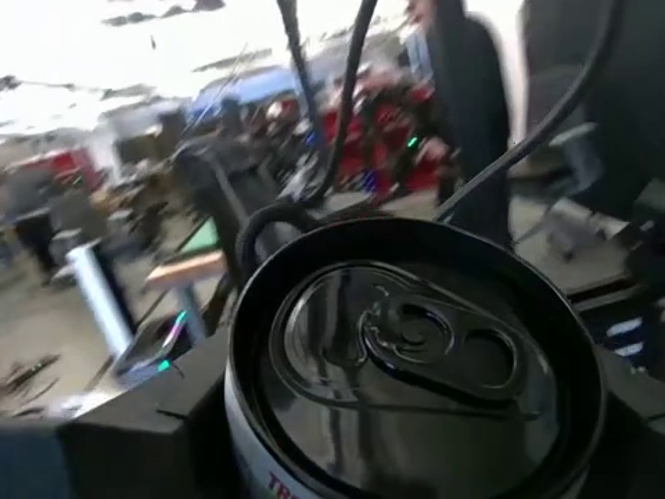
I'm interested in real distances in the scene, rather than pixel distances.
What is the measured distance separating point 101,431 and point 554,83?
11.307ft

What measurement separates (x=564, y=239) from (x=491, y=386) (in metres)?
3.059

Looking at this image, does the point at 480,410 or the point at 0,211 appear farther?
the point at 0,211

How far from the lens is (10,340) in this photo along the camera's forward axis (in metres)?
4.131

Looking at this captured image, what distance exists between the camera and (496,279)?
85 millimetres

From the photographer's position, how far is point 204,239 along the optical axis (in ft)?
6.682

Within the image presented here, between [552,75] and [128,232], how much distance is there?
4241 millimetres

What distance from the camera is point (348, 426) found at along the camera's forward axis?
64 millimetres

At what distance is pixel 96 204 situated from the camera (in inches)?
186.36

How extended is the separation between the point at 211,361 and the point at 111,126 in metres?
5.273

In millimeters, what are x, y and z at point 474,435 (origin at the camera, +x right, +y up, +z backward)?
(20, -27, -63)

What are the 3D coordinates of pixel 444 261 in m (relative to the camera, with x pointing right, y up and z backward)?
(0.022, -0.002, -0.087)

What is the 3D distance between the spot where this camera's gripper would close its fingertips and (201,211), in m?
0.437

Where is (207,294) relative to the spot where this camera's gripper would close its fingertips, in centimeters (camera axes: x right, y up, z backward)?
(-56.8, -18.0, -190.3)

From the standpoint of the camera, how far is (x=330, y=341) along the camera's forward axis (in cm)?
7.2

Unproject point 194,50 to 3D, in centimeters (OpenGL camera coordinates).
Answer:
(-134.6, 194.7, -445.8)

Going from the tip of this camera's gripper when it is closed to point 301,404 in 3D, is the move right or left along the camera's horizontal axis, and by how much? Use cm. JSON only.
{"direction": "left", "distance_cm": 2.0}

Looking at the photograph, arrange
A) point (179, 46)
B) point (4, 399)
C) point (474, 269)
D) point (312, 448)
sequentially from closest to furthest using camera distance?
point (312, 448)
point (474, 269)
point (4, 399)
point (179, 46)

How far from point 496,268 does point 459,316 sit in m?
0.016

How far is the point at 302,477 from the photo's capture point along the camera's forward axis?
0.061 metres

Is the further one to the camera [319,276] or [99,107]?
[99,107]

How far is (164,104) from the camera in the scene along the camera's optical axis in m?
4.644

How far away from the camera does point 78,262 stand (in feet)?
8.006

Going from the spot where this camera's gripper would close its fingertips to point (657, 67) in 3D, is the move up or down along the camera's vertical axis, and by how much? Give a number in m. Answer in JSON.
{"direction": "up", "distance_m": 0.931}

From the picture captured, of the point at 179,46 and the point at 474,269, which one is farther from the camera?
the point at 179,46

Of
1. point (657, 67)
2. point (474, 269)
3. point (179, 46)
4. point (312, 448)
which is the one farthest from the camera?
point (179, 46)
